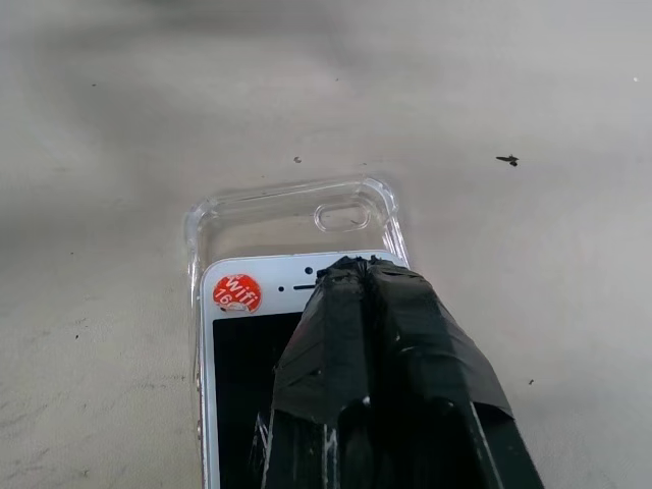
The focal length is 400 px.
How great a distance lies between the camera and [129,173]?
0.390 ft

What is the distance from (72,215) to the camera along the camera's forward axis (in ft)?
0.37

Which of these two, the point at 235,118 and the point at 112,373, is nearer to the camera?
the point at 112,373

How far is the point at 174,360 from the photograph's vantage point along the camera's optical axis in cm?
10.5

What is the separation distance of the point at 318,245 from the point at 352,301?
0.154 ft

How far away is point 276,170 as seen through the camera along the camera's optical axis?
0.419 ft

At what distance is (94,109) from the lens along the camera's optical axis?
0.12 meters

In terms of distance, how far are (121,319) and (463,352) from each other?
8.7 centimetres

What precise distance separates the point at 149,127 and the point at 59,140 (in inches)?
1.01

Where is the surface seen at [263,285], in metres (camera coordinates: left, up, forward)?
(0.015, -0.011, 0.105)

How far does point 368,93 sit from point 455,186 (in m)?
0.04

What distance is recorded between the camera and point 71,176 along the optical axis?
0.12 metres

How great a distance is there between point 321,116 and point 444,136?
4.3 centimetres

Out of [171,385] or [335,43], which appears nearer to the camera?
[171,385]

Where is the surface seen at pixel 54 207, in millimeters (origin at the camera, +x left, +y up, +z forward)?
(75, 10, 112)

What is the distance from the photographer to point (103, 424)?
9.5cm

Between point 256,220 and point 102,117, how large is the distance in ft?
0.19

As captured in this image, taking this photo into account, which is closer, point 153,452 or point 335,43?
point 153,452

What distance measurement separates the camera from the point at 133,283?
10.9 cm

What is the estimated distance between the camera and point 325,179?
12.9cm

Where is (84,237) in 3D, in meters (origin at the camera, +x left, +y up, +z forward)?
(0.066, 0.002, 0.111)
